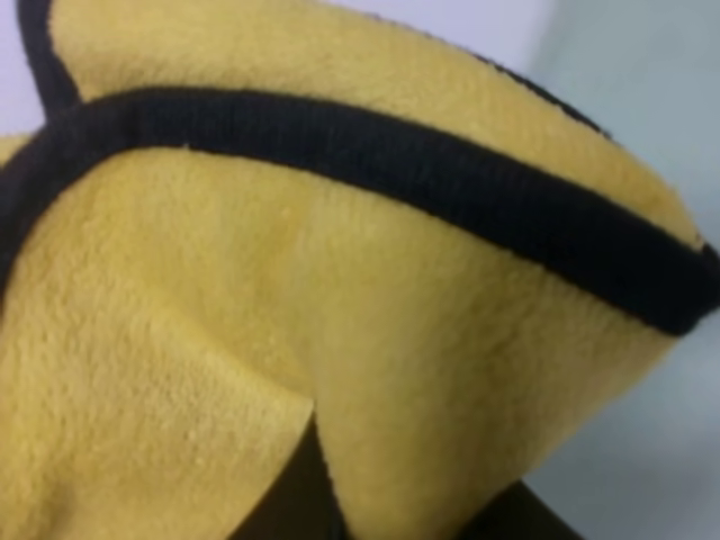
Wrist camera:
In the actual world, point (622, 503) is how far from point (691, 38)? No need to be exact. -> Looks like 140 millimeters.
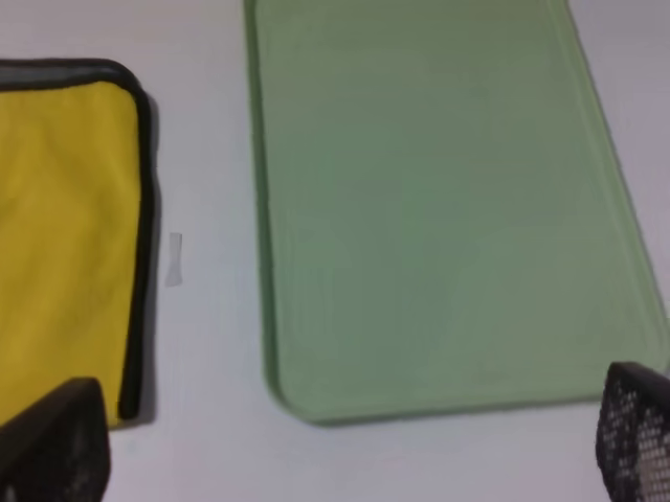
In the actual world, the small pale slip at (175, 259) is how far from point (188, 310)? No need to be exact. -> Looks like 38 millimeters.
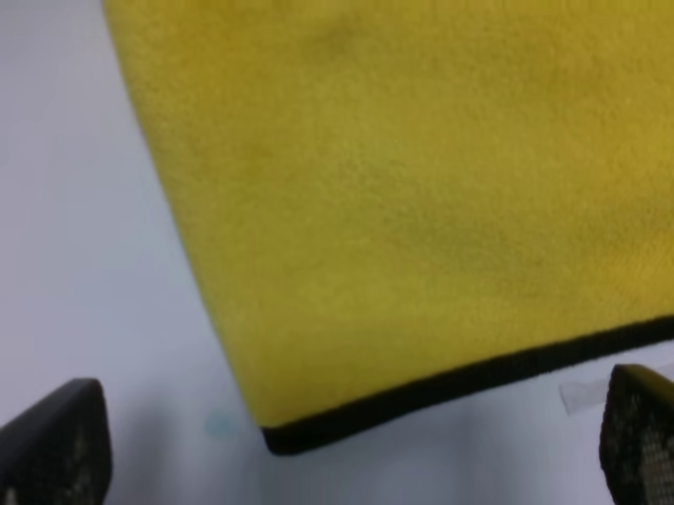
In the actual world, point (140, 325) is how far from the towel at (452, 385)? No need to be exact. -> Looks like 91 millimeters.
